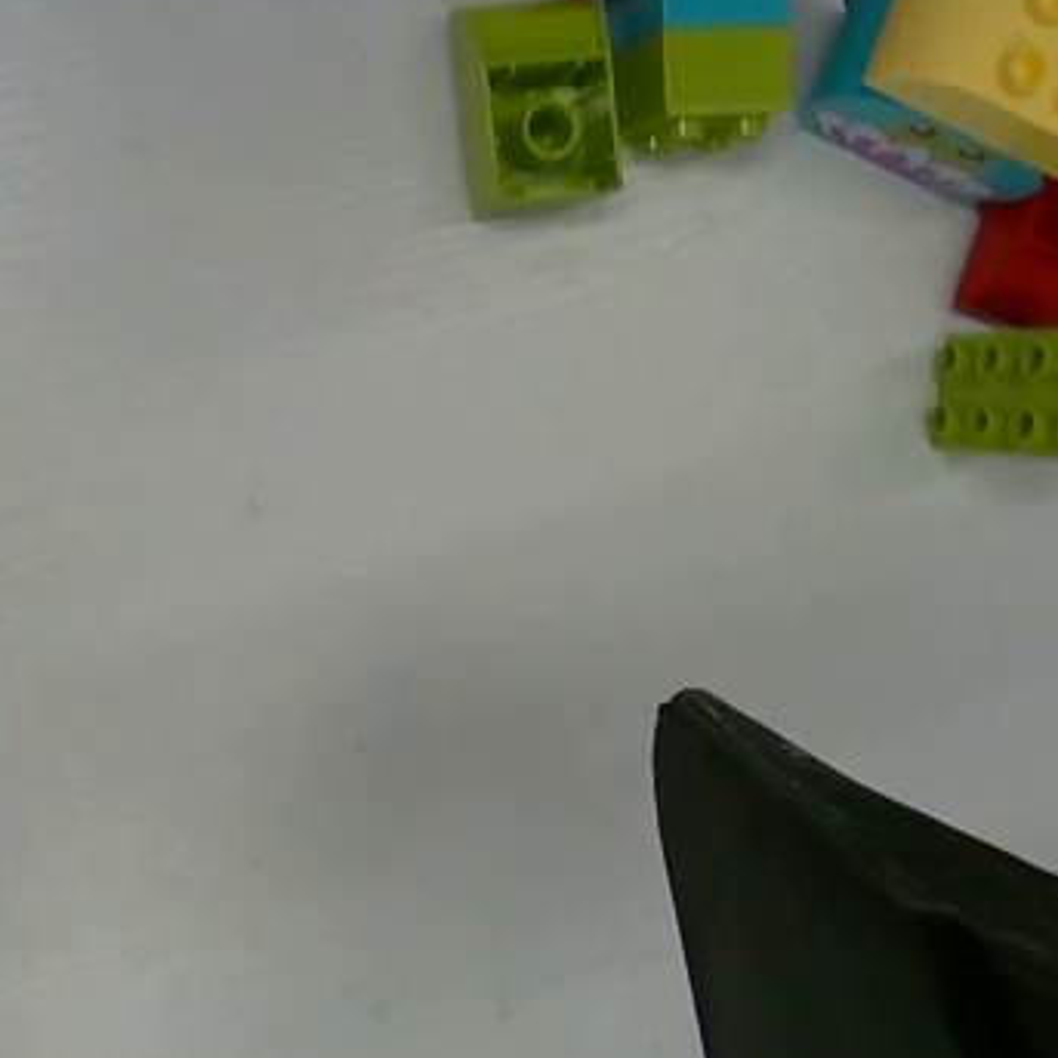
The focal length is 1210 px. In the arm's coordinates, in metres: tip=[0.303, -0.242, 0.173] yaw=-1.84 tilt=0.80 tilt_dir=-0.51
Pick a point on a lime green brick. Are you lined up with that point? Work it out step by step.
Lime green brick: at (698, 90)
Where the gripper would land if it went straight down: (181, 574)
Offset right in the picture ≈ 0.112 m
Offset up in the picture ≈ 0.113 m
Picture right, in the arm's axes = (cos(yaw), sin(yaw)) = (cos(-1.84), sin(-1.84)) = (-0.266, -0.964)
Picture up, in the arm's axes = (-sin(yaw), cos(yaw)) = (0.964, -0.266)
Move = offset right · picture right + offset up · picture up = 0.112 · (-0.266, -0.964) + 0.113 · (0.964, -0.266) = (0.079, -0.138) m
New position = tip + move = (0.303, -0.242) + (0.079, -0.138) = (0.382, -0.380) m
Length of the move = √(0.079² + (-0.138)²) = 0.159 m
Lined up (within 0.02 m)? 0.159 ≥ 0.02, so no
